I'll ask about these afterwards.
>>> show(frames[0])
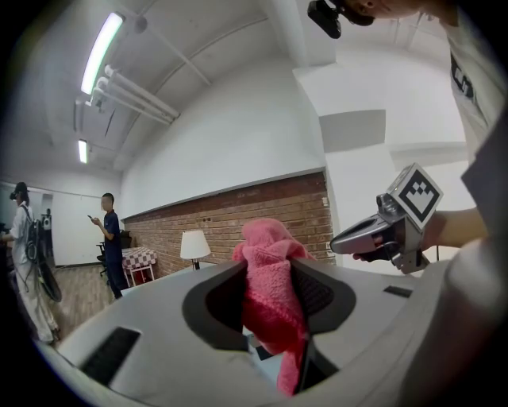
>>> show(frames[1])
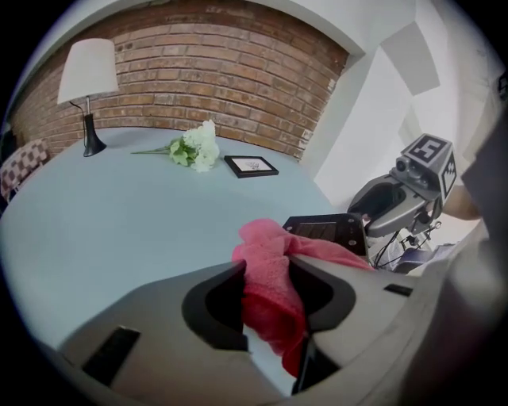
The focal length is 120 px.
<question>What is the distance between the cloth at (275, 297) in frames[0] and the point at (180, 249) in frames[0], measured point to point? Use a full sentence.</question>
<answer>A string stretched from the cloth at (275, 297) in frames[0] to the point at (180, 249) in frames[0] would measure 1617 mm.</answer>
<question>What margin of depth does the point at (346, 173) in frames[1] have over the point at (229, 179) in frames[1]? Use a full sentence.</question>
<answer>The offset in depth of the point at (346, 173) in frames[1] relative to the point at (229, 179) in frames[1] is 274 mm.</answer>
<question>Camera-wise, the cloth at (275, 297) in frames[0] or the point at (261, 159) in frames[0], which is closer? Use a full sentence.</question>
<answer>Of the cloth at (275, 297) in frames[0] and the point at (261, 159) in frames[0], the camera is closer to the cloth at (275, 297) in frames[0].</answer>
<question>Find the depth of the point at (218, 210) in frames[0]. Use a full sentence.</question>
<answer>In camera coordinates, the point at (218, 210) in frames[0] has a depth of 1071 mm.</answer>
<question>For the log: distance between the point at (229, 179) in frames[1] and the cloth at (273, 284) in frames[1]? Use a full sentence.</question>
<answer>The point at (229, 179) in frames[1] and the cloth at (273, 284) in frames[1] are 261 mm apart.</answer>
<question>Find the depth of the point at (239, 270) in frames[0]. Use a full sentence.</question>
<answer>The point at (239, 270) in frames[0] appears at a camera distance of 86 mm.</answer>
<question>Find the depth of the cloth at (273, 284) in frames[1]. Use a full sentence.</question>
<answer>The distance from the camera to the cloth at (273, 284) in frames[1] is 81 mm.</answer>
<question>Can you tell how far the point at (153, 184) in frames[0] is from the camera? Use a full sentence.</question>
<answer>The point at (153, 184) in frames[0] is at a depth of 1389 mm.</answer>
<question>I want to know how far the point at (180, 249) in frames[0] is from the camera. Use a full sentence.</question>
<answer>Relative to the camera, the point at (180, 249) in frames[0] sits at a depth of 1236 mm.</answer>
